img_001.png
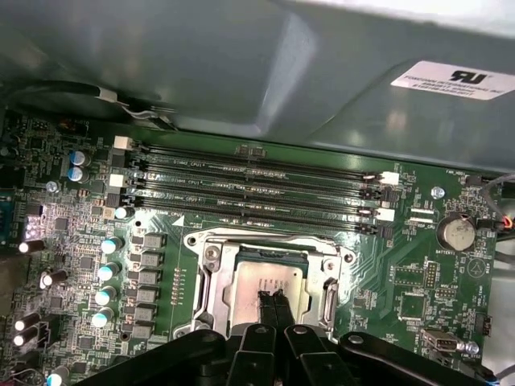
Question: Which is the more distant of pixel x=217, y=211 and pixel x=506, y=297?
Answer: Pixel x=506, y=297

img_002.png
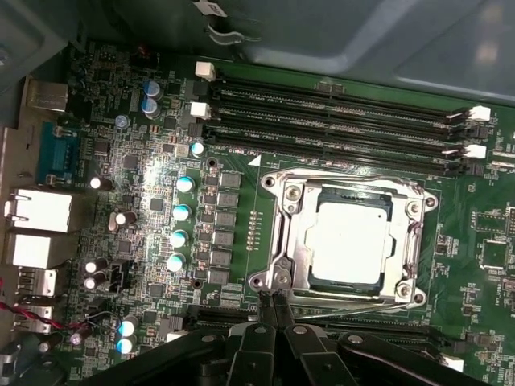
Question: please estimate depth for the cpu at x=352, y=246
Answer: 7 in

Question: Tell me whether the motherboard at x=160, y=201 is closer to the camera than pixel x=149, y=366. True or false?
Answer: False

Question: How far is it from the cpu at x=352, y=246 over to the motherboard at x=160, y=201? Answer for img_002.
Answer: 4 in

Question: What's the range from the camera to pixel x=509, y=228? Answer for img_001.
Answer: 7 in

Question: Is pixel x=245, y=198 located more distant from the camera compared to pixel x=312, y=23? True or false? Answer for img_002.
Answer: True

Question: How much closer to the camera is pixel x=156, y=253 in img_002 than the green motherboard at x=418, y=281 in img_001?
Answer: 1 in

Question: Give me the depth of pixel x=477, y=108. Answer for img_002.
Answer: 7 in

